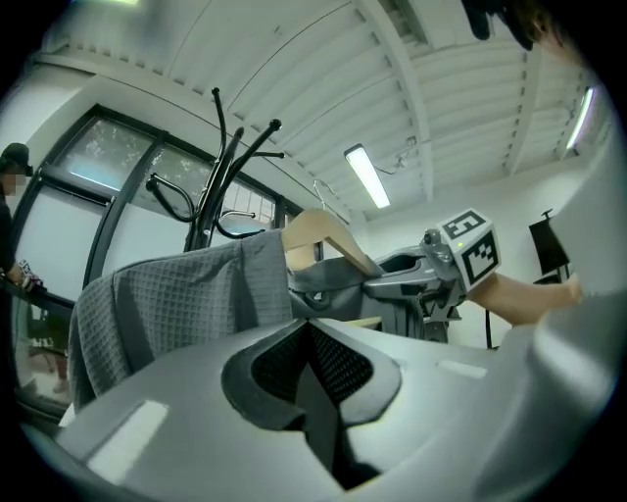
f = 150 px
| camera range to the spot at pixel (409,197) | 2442 millimeters |
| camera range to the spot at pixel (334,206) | 2442 millimeters |
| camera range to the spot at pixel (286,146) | 1538 millimeters |
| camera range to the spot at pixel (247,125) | 1213 millimeters |
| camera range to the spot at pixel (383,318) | 190 millimeters |
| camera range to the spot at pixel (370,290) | 194 millimeters |
